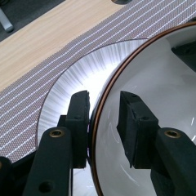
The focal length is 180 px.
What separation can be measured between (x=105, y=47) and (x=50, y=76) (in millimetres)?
83

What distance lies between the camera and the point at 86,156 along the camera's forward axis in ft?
0.252

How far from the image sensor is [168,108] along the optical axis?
0.433 ft

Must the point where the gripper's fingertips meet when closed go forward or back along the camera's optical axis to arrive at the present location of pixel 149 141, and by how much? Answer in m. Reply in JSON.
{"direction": "back", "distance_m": 0.039}

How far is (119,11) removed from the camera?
0.276 m

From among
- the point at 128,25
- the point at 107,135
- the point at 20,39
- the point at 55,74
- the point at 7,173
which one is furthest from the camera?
the point at 20,39

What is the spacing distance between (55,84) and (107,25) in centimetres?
13.7

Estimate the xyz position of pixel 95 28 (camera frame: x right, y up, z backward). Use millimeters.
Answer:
(-4, 103, -264)

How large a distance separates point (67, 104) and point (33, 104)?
0.176 feet

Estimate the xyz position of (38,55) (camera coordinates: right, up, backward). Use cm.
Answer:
(-8.7, 6.3, -25.7)

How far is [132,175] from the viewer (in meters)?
0.114

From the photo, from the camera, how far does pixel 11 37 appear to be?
29.2 cm

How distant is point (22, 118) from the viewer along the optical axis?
0.671 ft

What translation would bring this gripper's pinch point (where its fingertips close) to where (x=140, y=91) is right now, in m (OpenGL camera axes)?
(0.025, 0.012, -0.009)

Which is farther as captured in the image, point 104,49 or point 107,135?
point 104,49

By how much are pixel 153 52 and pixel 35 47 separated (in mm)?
222

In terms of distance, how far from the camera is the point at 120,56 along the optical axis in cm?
20.0

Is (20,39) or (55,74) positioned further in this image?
(20,39)

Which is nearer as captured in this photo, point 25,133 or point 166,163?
point 166,163

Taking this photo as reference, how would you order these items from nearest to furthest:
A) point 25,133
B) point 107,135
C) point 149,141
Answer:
point 149,141 → point 107,135 → point 25,133

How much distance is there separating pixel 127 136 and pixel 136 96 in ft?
0.071

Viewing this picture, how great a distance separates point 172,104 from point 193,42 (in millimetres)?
48

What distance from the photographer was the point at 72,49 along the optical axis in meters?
0.249

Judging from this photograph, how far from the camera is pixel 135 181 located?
0.368 ft

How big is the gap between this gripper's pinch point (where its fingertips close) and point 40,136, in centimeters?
7.3

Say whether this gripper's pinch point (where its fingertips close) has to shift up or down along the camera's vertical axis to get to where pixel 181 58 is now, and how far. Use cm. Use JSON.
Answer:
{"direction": "up", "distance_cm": 2.8}

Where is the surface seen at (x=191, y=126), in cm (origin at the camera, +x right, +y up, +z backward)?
(6.9, -2.1, -13.5)
